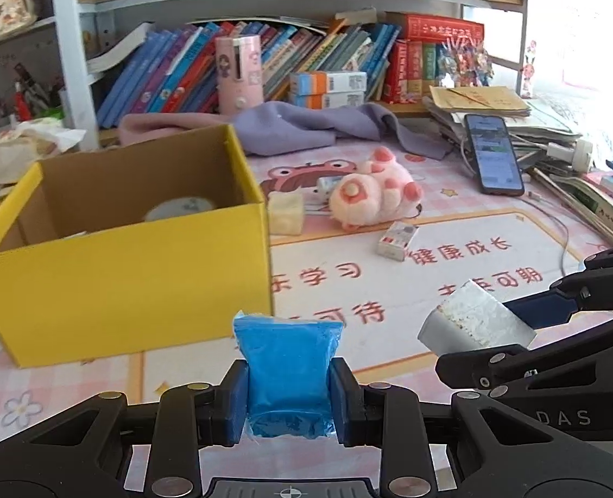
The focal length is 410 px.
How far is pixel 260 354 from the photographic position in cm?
14.6

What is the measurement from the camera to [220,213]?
261 mm

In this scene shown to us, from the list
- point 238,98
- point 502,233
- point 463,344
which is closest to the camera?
point 463,344

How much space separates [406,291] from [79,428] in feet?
1.092

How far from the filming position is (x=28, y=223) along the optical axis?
0.342 meters

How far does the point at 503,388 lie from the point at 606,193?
0.548 m

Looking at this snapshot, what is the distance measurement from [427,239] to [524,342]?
0.904 feet

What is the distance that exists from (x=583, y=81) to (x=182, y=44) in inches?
52.07

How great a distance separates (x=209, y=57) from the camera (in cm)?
69.4

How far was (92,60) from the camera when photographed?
613 millimetres

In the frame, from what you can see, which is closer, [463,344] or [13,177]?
[463,344]

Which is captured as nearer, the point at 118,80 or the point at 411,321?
the point at 411,321

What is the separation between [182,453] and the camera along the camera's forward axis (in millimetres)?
66

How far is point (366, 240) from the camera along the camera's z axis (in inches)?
17.59

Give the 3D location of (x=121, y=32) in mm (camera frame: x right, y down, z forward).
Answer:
(-431, -522, 793)

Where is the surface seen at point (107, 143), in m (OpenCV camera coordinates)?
(-0.374, -0.205, 0.685)

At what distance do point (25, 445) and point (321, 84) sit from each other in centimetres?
76.4

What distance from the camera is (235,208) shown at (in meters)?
0.263

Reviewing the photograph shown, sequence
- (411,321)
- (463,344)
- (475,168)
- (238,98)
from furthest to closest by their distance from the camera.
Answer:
(238,98) → (475,168) → (411,321) → (463,344)

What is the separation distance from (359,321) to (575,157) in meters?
0.476

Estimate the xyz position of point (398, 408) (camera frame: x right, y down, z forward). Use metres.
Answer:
(0.021, 0.036, 0.086)

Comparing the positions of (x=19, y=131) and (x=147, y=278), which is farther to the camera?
(x=19, y=131)

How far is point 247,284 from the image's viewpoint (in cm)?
29.9
